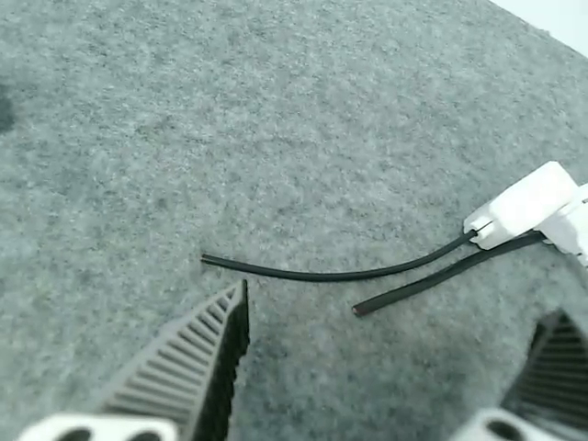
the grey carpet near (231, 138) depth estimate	208 mm
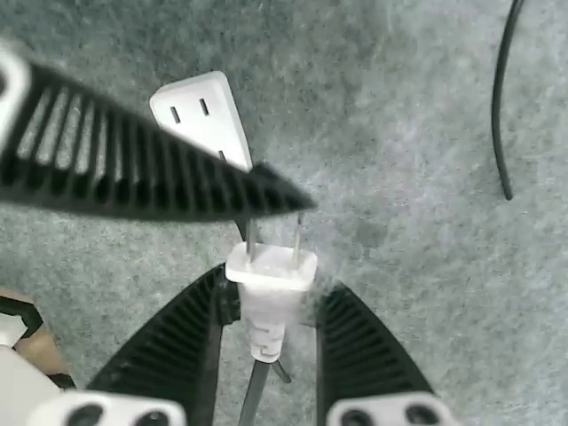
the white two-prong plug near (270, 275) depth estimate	106 mm
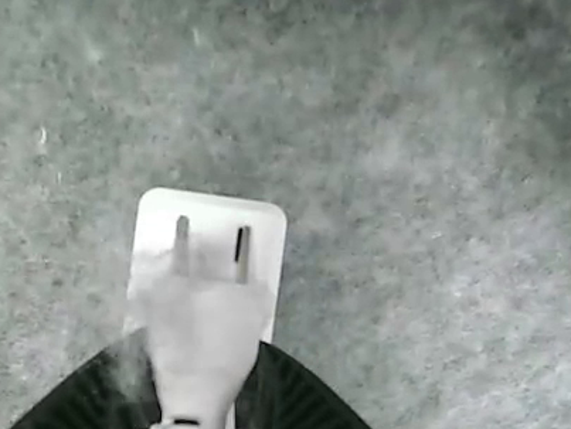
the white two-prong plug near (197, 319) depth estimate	119 mm
